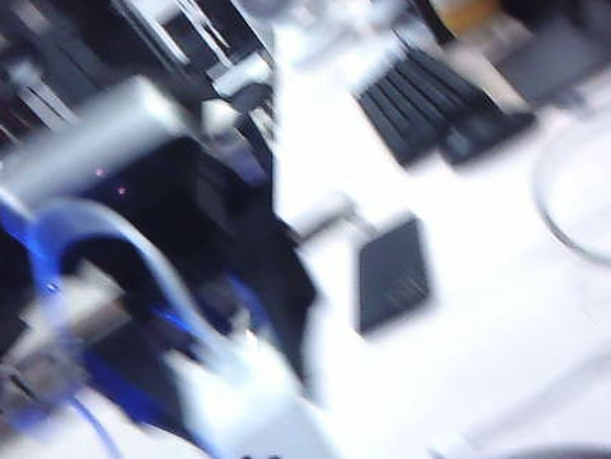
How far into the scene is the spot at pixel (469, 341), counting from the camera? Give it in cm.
52.6cm
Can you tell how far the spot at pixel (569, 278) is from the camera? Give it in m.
0.512m
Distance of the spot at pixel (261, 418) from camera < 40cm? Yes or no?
yes
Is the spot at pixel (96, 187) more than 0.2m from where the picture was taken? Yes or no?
yes
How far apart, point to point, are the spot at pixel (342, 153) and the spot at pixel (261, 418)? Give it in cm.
85.0cm
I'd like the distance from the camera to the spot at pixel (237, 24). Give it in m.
4.661m
